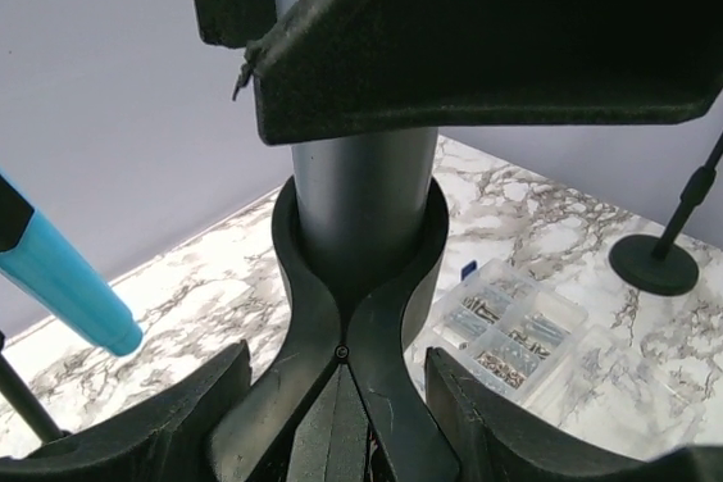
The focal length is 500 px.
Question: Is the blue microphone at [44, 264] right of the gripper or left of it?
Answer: left

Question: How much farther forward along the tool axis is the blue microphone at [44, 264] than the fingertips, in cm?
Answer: 8.8

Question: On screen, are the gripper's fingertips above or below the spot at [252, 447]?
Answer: above

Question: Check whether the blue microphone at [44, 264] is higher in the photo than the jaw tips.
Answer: yes

